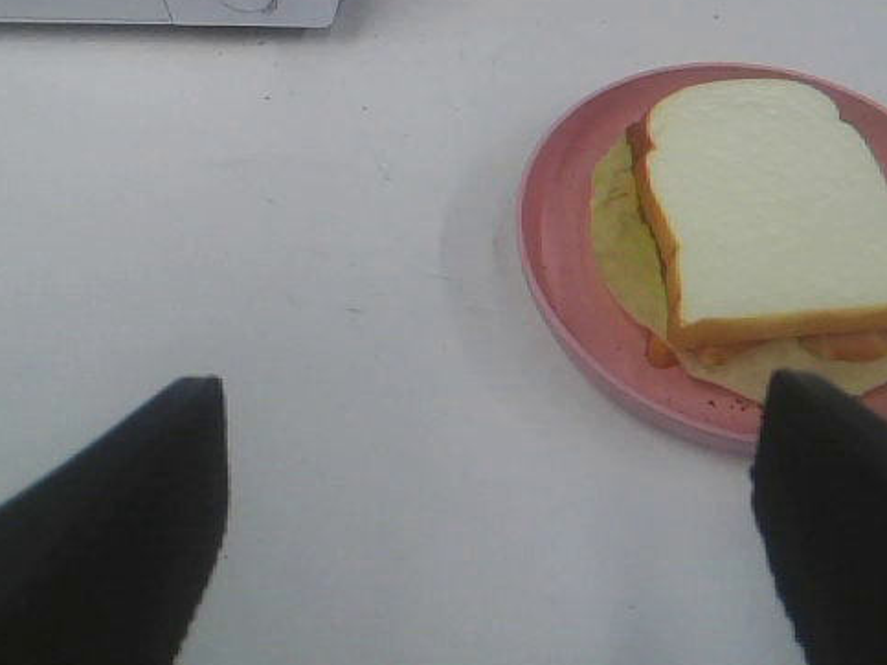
Distance from the fingertips to the sandwich located at (786, 225): 291 millimeters.
Measured left/right from the fingertips, the round pink plate located at (551, 225) sits 35 millimeters right.
Ignoring sideways offset, the round pink plate located at (551, 225) is ahead of the fingertips along the tool axis by 300 millimeters.
